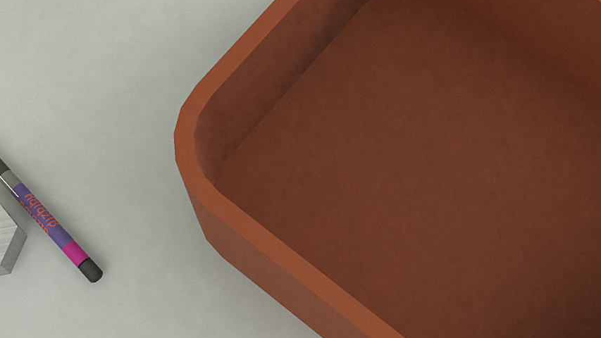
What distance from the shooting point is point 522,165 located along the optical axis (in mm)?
475

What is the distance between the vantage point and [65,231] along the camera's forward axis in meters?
0.465

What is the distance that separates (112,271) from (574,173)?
0.710 ft

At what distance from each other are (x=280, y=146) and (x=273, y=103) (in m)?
0.021

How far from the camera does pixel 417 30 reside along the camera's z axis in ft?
1.637

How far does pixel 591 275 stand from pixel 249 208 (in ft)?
0.513

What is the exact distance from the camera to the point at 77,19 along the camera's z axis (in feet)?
1.664

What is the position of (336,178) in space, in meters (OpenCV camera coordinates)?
(0.017, 0.004, 0.474)

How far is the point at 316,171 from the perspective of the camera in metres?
0.475

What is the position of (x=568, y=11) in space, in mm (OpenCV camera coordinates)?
(116, -68, 442)

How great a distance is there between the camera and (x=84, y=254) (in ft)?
1.510

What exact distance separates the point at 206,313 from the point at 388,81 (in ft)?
0.458

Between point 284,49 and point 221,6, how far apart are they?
0.246ft

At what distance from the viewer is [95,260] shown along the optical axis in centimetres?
46.6

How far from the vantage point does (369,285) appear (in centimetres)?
45.7

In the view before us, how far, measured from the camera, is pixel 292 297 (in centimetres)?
42.2

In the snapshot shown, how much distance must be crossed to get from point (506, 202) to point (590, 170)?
0.043 meters

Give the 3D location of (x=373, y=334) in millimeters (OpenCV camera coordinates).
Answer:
(27, 61, 375)
